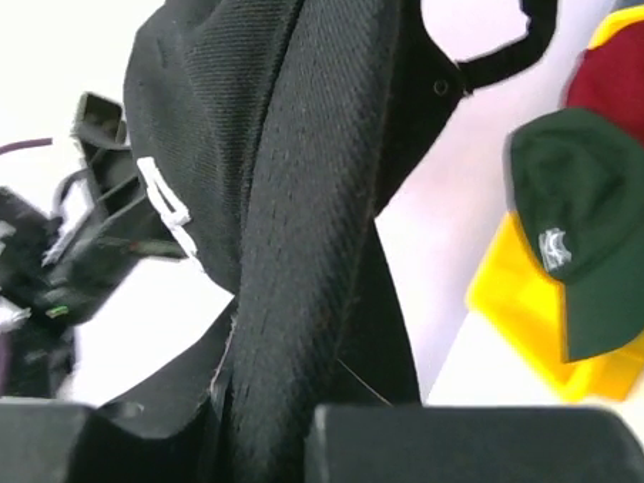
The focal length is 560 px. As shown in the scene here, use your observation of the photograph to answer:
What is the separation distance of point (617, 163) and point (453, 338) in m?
0.43

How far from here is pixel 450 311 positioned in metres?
0.88

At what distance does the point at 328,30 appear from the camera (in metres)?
0.08

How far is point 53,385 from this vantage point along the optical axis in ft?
1.45

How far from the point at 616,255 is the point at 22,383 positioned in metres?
0.49

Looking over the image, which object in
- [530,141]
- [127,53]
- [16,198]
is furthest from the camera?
[127,53]

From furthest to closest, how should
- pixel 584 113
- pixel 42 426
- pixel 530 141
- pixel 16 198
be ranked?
pixel 530 141 → pixel 584 113 → pixel 16 198 → pixel 42 426

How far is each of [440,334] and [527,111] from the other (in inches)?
13.99

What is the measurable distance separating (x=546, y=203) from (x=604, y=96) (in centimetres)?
11.1

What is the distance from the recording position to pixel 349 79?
77mm

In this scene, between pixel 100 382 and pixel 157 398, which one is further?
pixel 100 382

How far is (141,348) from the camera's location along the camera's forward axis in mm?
827

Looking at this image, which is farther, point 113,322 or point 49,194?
point 113,322

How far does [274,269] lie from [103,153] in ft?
1.10

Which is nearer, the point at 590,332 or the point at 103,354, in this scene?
the point at 590,332

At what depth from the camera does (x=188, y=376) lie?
0.09 m

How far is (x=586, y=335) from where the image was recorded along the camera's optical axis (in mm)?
488

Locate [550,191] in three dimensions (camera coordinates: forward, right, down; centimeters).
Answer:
(53.5, 21.4, -4.7)

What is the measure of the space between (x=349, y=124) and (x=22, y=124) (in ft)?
2.53

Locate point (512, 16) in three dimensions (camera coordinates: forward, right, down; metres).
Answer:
(0.780, 0.262, -0.311)

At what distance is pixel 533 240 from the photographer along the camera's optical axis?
0.56m

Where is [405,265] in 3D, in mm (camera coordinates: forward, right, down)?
(849, 124, 36)

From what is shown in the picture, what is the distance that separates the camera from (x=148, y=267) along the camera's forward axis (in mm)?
802
